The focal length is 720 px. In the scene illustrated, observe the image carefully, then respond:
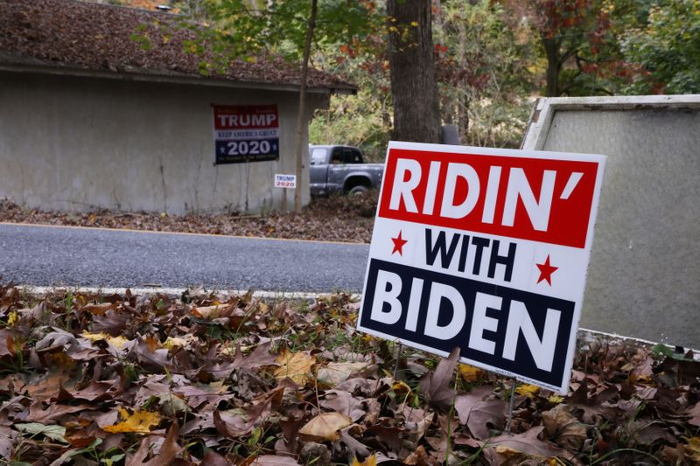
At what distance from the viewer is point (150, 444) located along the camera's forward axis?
2.24 meters

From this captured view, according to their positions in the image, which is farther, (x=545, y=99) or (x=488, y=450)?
(x=545, y=99)

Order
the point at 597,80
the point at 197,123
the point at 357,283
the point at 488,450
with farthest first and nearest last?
the point at 597,80 → the point at 197,123 → the point at 357,283 → the point at 488,450

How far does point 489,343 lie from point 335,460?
2.54ft

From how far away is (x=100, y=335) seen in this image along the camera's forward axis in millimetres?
3281

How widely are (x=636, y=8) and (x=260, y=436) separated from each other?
28054mm

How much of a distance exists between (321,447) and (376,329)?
857 millimetres

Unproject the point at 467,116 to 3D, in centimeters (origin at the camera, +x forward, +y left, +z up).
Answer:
(3089, -504, 498)

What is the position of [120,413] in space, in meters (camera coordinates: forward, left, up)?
(2.43, 0.77, -0.61)

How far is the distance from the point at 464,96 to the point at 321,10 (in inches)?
665

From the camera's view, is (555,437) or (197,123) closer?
(555,437)

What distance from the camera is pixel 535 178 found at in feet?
9.04

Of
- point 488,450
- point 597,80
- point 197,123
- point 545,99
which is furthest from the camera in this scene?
point 597,80

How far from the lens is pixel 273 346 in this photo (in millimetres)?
3395

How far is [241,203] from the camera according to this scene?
17.6m

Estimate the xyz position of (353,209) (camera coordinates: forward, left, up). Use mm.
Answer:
(17391, -74, 569)

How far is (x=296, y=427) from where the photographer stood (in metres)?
2.35

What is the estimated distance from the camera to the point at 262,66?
17734mm

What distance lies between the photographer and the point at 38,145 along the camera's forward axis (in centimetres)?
1429

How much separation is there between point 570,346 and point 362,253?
24.3ft

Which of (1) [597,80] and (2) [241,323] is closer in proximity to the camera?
(2) [241,323]

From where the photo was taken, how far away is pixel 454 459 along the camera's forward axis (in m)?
2.35

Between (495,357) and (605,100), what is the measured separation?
196 cm
